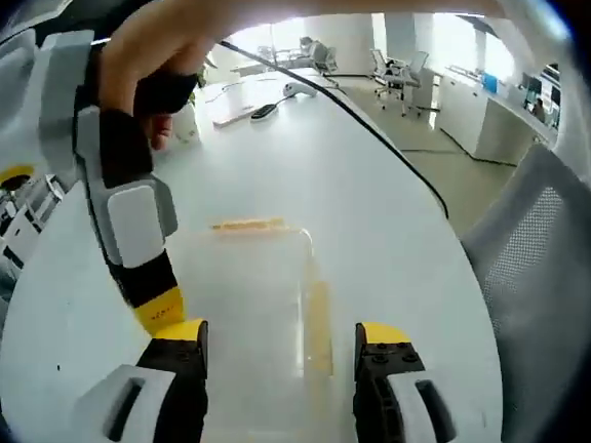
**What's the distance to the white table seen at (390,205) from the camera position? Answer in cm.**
27.5cm

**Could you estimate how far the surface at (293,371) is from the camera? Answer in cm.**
15.4cm

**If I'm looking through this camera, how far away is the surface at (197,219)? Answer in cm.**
29.7cm

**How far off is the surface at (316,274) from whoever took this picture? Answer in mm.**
219mm

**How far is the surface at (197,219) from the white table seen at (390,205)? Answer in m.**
0.275m

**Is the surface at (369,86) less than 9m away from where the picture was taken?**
yes

